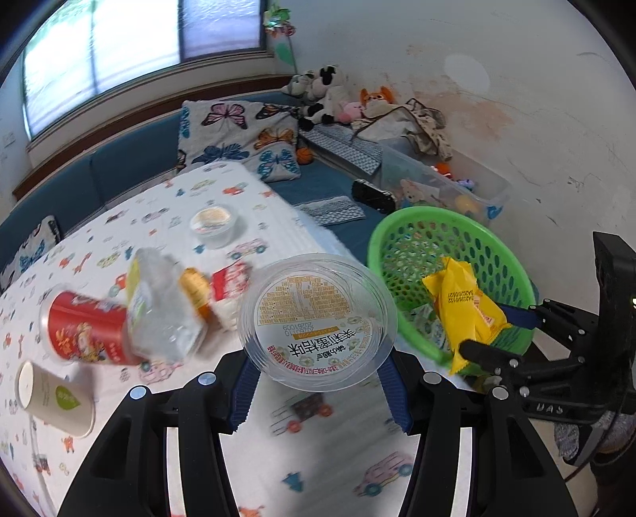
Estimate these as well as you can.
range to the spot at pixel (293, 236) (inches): 12.2
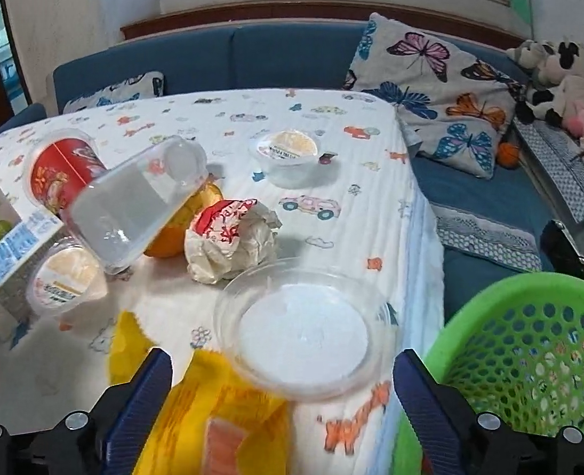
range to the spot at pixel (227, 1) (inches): 60.4
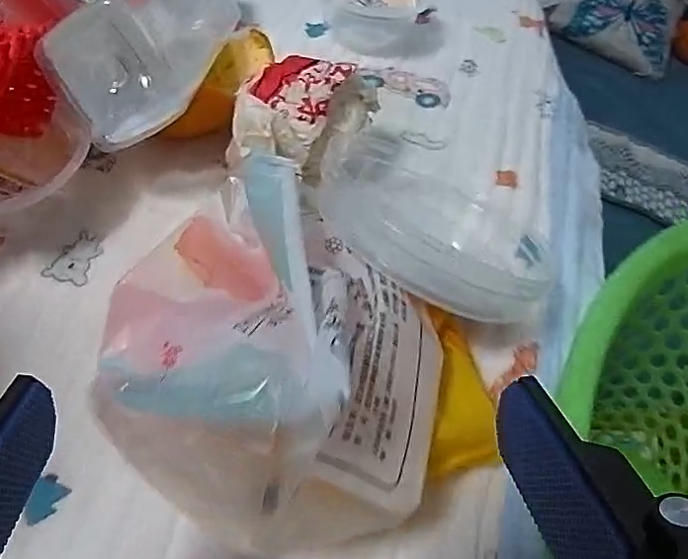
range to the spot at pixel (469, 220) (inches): 10.1
